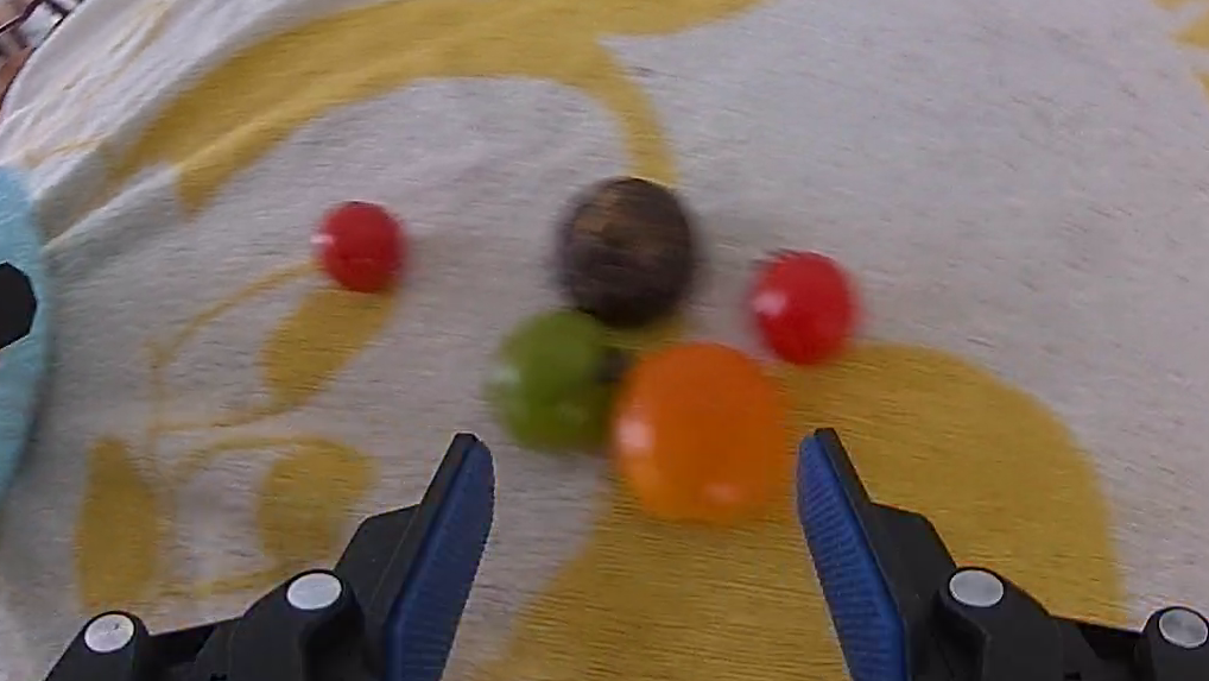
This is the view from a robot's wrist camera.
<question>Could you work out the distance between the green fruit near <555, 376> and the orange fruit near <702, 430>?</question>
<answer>~3.7 centimetres</answer>
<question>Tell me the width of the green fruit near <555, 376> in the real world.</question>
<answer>That'd be about 2.8 centimetres.</answer>
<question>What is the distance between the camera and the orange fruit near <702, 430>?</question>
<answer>Roughly 14.5 centimetres from the viewpoint.</answer>
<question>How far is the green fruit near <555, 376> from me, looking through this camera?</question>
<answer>16.1 centimetres, roughly.</answer>
